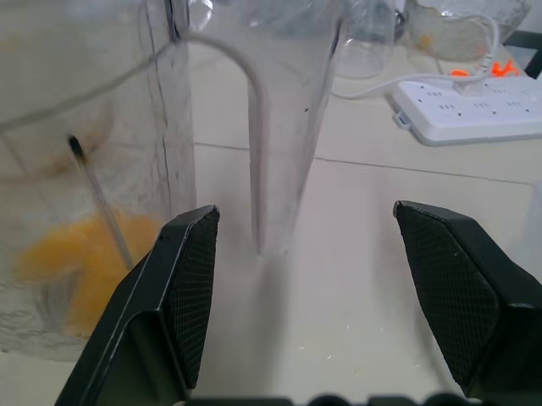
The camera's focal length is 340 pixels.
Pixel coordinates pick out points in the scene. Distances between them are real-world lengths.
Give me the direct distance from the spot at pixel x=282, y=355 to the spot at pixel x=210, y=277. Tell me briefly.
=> Approximately 4.6in.
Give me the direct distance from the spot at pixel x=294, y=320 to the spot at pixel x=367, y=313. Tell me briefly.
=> Approximately 1.8in.
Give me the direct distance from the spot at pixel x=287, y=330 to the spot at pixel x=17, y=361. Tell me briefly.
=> Approximately 5.1in.
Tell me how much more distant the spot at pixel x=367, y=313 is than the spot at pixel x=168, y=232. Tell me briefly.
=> 5.0in.
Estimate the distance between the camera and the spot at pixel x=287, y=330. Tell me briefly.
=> Roughly 7.5in.
